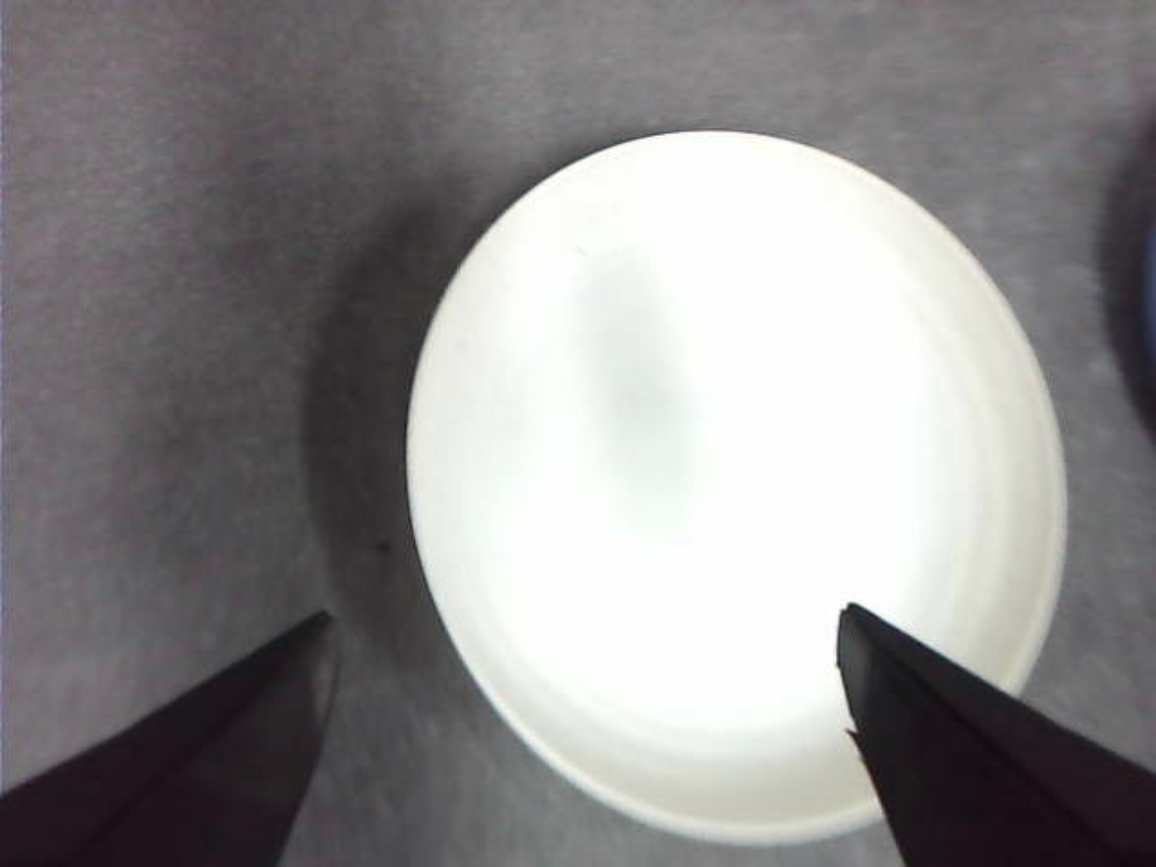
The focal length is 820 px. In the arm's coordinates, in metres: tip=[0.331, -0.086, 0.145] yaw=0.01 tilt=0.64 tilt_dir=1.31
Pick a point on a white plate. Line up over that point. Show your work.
White plate: at (732, 477)
Where the gripper would land: (520, 641)
Offset right in the picture ≈ 0.068 m
Offset up in the picture ≈ 0.050 m
Picture right, in the arm's axes = (cos(yaw), sin(yaw)) = (cos(0.01), sin(0.01)) = (1.000, 0.010)
Picture up, in the arm's axes = (-sin(yaw), cos(yaw)) = (-0.010, 1.000)
Move = offset right × picture right + offset up × picture up = 0.068 × (1.000, 0.010) + 0.050 × (-0.010, 1.000) = (0.068, 0.051) m
New position = tip + move = (0.331, -0.086) + (0.068, 0.051) = (0.399, -0.035) m
Distance to move = √(0.068² + 0.051²) = 0.085 m
Lined up to begin with (within 0.02 m)? 0.085 ≥ 0.02, so no
